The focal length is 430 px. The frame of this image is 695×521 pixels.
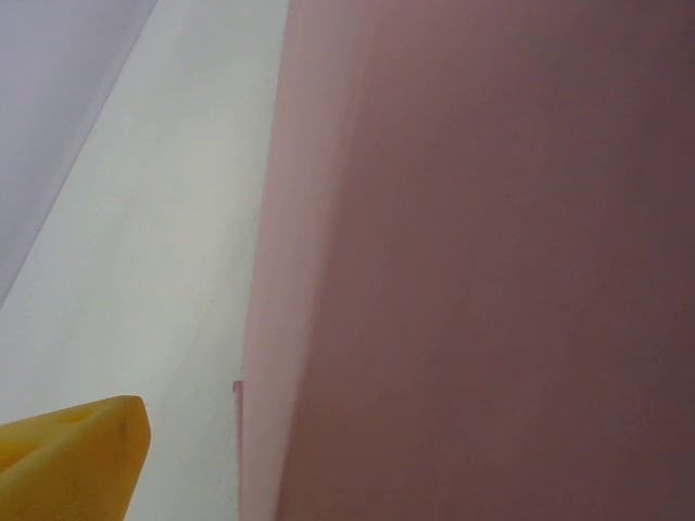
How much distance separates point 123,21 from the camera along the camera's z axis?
0.463 metres

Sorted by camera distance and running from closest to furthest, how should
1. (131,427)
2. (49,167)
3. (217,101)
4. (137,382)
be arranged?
1. (131,427)
2. (137,382)
3. (217,101)
4. (49,167)

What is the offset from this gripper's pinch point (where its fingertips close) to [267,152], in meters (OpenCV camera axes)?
(-0.057, -0.112, 0.212)

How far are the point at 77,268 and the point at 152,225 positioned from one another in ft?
0.333

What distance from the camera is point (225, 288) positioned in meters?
0.288

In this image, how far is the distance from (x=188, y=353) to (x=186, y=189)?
13.1 centimetres

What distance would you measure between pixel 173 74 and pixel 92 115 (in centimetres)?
14.2

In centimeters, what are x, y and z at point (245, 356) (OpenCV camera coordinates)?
(-6.0, 5.9, 26.3)

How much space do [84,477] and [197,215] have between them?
0.885ft

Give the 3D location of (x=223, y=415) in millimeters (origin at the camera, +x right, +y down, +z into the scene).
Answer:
(-74, 94, 259)

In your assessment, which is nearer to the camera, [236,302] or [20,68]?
[236,302]

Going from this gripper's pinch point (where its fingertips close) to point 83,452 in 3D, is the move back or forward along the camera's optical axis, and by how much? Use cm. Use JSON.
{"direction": "back", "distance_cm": 2.1}

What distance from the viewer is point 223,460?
9.82 inches

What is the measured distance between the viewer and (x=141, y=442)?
0.298 ft

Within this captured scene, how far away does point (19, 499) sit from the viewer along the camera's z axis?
0.059 meters

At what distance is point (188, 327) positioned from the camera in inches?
11.62

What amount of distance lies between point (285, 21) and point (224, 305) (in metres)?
0.228

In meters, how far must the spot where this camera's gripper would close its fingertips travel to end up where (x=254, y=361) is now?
0.176

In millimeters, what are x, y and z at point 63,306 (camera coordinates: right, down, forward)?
(-253, 41, 380)

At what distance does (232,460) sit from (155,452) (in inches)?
2.66

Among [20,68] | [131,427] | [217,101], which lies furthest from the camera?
[20,68]

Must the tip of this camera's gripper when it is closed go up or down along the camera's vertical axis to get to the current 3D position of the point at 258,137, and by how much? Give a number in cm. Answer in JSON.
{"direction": "up", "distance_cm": 12.5}

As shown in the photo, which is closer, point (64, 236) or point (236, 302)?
point (236, 302)

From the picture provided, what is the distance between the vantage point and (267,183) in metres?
0.296

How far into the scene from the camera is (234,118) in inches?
13.16

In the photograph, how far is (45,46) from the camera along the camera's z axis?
1.369 feet
